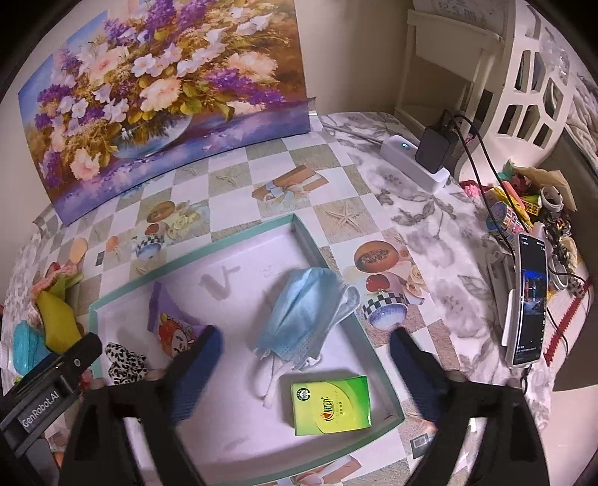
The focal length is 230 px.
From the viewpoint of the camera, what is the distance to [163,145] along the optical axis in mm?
307

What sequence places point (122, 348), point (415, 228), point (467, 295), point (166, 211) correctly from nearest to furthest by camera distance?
point (122, 348)
point (467, 295)
point (415, 228)
point (166, 211)

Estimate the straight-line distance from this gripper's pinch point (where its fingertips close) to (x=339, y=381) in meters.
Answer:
0.077

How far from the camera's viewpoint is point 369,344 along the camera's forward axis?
7.04 inches

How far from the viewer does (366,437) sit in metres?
0.148

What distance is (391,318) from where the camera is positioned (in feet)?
0.710

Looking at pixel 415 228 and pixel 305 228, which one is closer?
pixel 305 228

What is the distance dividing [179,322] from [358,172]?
30.0 cm

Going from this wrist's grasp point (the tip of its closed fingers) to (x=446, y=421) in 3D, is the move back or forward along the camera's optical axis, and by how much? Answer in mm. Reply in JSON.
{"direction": "back", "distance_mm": 83}

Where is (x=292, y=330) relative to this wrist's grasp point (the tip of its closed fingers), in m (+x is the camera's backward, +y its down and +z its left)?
(-0.054, 0.019, 0.010)

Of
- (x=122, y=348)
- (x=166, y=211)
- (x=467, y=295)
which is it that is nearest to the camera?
(x=122, y=348)

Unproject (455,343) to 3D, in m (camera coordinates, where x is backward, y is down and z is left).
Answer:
(-0.197, 0.086, -0.164)

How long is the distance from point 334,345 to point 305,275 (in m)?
0.071

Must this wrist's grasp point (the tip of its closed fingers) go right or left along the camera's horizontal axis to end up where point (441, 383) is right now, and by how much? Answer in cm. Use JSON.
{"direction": "right", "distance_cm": 4.8}

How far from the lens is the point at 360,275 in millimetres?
240

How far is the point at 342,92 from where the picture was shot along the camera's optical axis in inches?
15.34

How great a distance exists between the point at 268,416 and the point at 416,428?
143 mm

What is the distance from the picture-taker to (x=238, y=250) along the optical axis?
0.824ft

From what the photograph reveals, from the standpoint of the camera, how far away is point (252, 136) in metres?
0.348

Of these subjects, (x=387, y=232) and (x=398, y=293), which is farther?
(x=387, y=232)

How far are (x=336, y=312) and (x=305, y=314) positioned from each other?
30 millimetres

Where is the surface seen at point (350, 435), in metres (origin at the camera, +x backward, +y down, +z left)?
(-0.162, 0.156, -0.042)

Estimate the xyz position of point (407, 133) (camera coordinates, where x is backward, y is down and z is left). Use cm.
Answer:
(-37.9, -26.4, -21.2)

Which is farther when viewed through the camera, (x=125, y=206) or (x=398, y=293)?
(x=125, y=206)

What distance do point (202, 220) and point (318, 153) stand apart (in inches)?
7.99

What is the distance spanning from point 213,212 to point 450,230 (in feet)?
1.057

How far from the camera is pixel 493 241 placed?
0.255m
